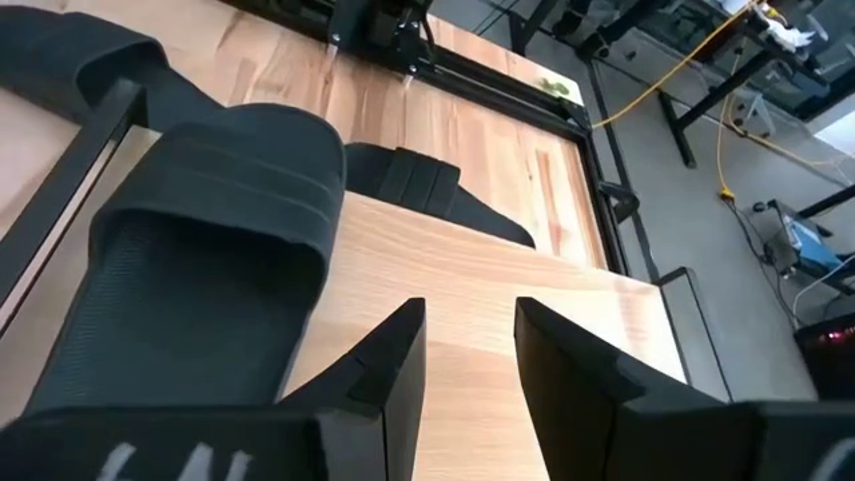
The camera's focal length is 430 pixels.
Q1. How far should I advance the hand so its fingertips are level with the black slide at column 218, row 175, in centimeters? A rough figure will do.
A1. 8

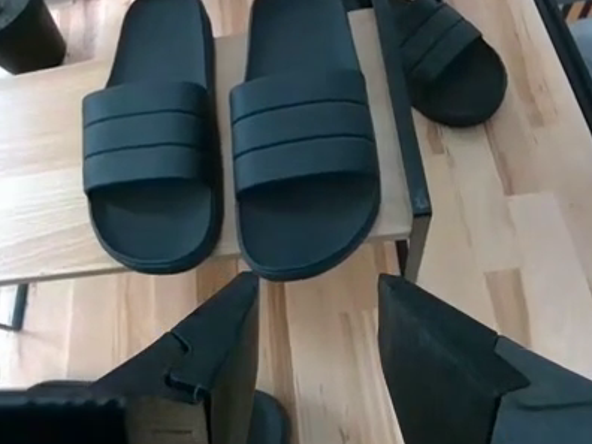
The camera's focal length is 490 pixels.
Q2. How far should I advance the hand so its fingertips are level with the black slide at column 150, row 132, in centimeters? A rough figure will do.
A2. 21

